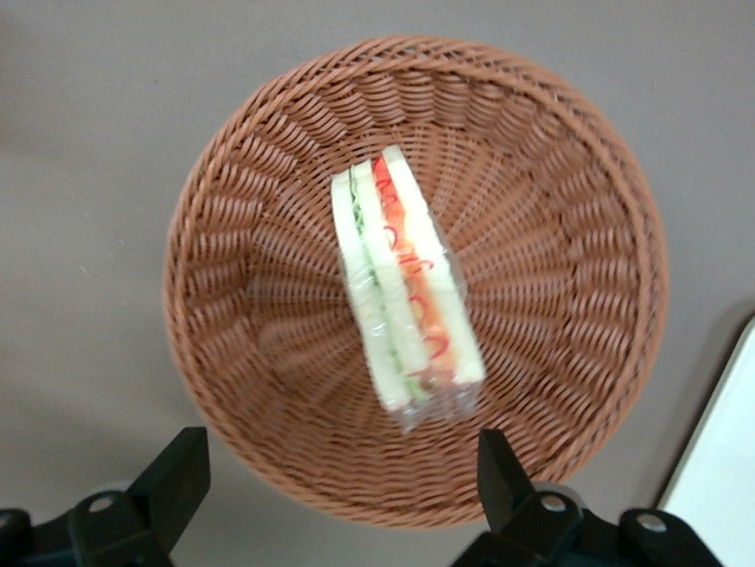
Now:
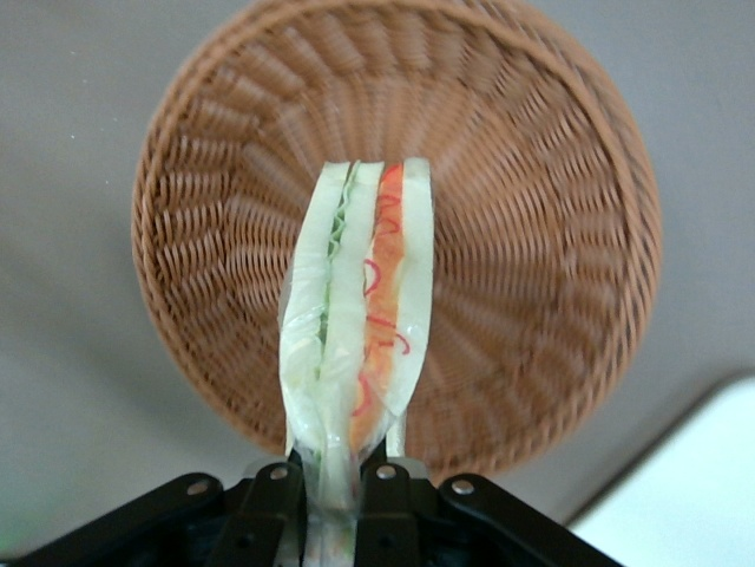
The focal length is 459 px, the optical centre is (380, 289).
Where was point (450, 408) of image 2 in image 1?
[510, 420]
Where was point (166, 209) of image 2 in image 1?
[197, 307]
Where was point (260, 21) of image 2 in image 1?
[254, 116]
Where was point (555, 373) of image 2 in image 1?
[599, 354]
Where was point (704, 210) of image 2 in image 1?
[673, 174]
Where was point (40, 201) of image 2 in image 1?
[61, 340]
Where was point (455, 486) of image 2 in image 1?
on the gripper
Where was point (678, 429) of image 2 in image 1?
[723, 376]
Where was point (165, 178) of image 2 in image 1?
[192, 278]
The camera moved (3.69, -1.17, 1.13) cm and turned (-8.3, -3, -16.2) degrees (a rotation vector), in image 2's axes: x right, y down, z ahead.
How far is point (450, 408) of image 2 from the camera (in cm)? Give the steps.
Match in image 1: (510, 420)
Lens distortion: small
Corrected for the turn = (510, 420) rotated by (8.3, 3, 16.2) degrees = (499, 386)
Shift in x = 499 - 450 = 49 px
Pixels from centre = 499 - 380 = 119 px
Depth = (focal length · move right - pixels from centre · move ahead) / shift = (459 · 3.69 - 119 · 1.13) / 49 = (1693.71 - 134.47) / 49 = 1559.24 / 49 = 31.8 cm
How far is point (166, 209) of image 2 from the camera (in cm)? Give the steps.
Match in image 1: (197, 307)
Lens distortion: small
Corrected for the turn = (197, 307) rotated by (8.3, 3, 16.2) degrees = (233, 193)
Shift in x = 233 - 166 = 67 px
Pixels from centre = 233 - 380 = -147 px
Depth = (focal length · move right - pixels from centre · move ahead) / shift = (459 · 3.69 - (-147) · 1.13) / 67 = (1693.71 - (-166.11)) / 67 = 1859.82 / 67 = 27.8 cm
